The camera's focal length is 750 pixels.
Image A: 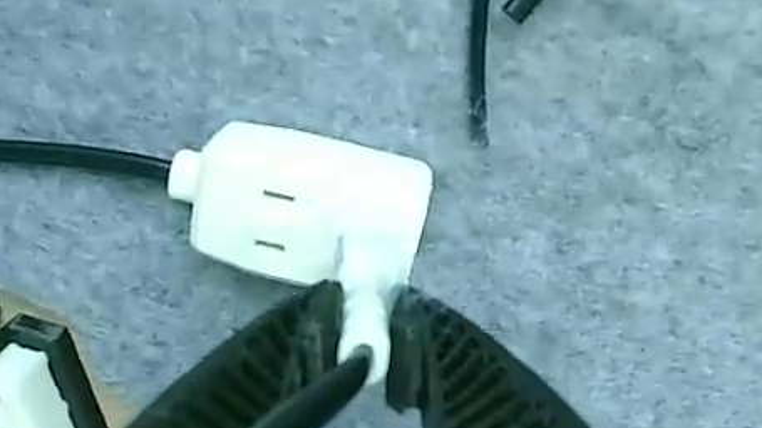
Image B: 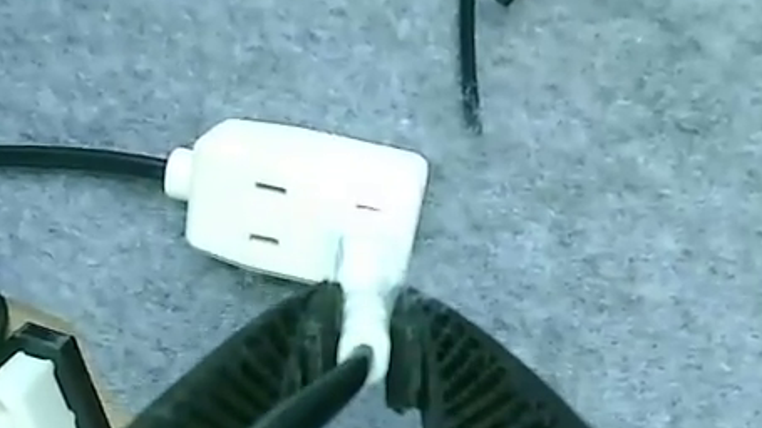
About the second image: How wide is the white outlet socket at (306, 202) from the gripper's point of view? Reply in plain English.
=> Probably around 33mm.
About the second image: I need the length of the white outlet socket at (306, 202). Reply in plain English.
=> Around 57mm, longest side.
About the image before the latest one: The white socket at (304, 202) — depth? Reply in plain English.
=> It's 162mm away.
